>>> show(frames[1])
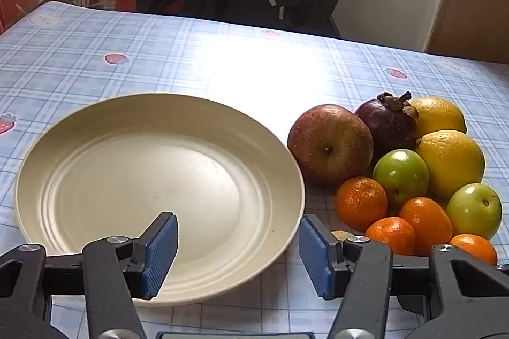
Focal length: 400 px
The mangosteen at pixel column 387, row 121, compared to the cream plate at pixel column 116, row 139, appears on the right side in the image.
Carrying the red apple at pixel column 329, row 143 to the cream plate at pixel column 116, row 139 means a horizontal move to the left in the frame.
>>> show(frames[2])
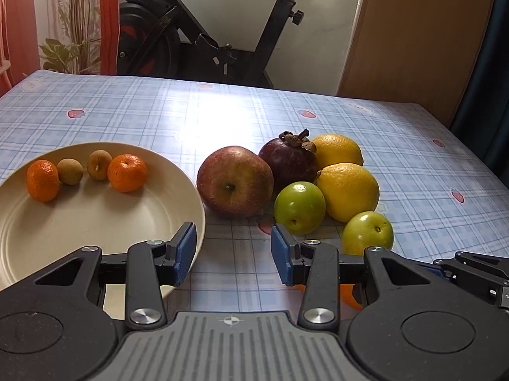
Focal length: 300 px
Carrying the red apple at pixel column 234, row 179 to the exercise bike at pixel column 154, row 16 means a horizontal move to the left in the frame.
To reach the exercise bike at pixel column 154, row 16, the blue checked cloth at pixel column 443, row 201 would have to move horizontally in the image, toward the left.
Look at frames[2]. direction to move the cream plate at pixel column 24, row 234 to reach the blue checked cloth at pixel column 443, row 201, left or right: right
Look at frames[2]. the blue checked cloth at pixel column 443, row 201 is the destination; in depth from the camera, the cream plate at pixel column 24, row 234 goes farther
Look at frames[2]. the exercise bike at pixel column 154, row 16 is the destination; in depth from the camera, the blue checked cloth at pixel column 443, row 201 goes farther
